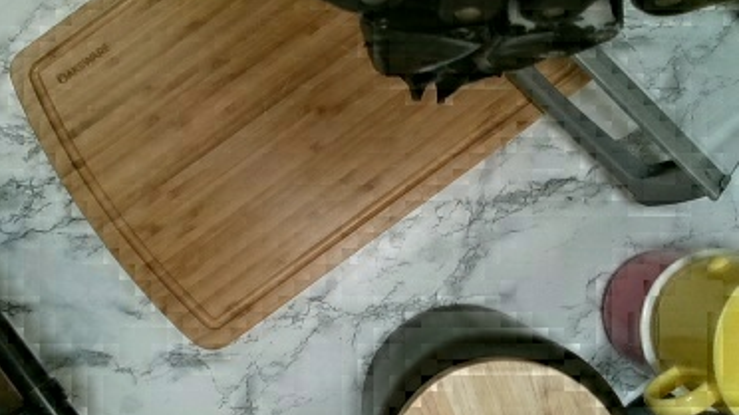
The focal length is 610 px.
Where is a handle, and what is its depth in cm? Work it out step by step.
Position in the image: (676, 408)
Opposite edges: (655, 411), (702, 379)
Apparent size = √((702 − 655)² + (411 − 379)²) = 57 px
Actual size ≈ 3.3 cm
Depth = focal length × actual size / apparent size = 610 × 3.3 / 57 = 35.3 cm
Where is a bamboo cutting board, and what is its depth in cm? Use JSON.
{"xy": [243, 153], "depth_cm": 49.4}
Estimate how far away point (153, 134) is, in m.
0.495
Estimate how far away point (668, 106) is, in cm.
50.8
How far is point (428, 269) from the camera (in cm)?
50.7
